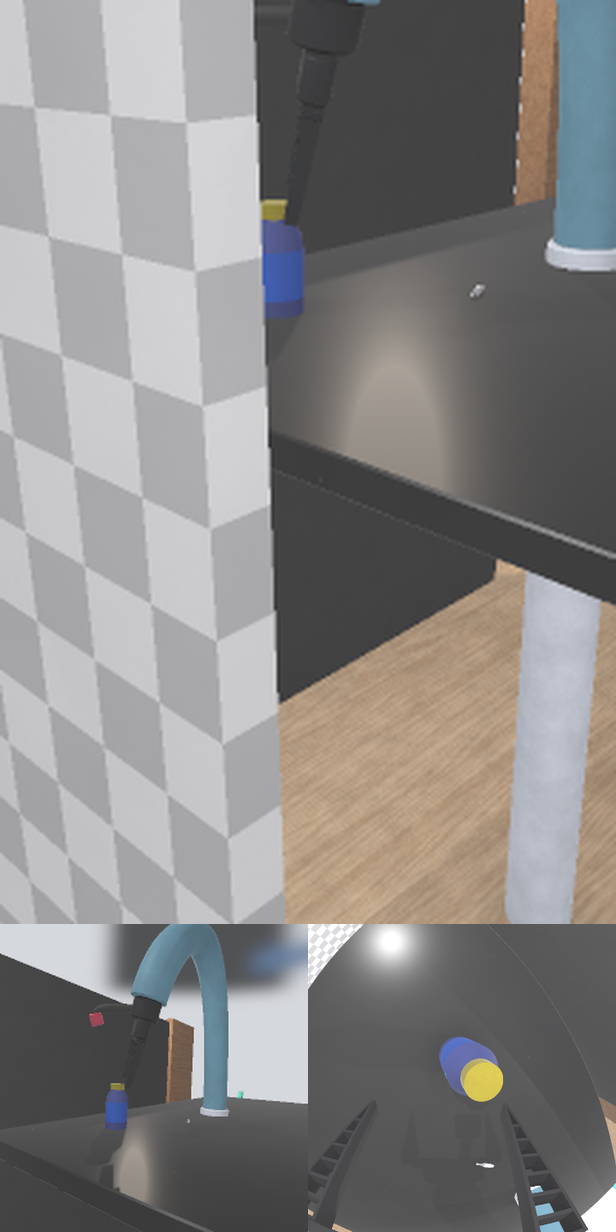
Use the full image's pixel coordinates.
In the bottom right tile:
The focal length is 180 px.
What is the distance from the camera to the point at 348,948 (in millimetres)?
150

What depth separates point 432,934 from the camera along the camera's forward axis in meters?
0.17

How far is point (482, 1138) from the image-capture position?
0.890 feet

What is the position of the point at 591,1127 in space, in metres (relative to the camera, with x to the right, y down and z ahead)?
(0.302, 0.114, 0.338)

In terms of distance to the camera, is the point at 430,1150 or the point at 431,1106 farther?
the point at 430,1150

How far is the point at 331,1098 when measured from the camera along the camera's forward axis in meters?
0.20

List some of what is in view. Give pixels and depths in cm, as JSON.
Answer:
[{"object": "plug", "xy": [486, 1164], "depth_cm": 28.5}, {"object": "bottle", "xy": [471, 1068], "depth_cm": 12.5}]

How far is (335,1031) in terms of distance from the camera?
179mm

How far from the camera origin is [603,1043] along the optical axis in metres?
0.64

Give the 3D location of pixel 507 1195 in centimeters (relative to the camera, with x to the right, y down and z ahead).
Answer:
(10.6, 26.7, 34.6)

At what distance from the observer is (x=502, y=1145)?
28.6cm

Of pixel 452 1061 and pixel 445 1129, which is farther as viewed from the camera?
pixel 445 1129

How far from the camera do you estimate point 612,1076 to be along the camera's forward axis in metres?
0.74

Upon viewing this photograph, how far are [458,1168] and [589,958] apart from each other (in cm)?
66.5

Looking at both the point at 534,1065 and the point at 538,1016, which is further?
the point at 534,1065

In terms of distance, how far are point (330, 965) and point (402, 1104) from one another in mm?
205

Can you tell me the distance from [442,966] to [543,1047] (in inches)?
6.90

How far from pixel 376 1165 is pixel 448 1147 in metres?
0.12
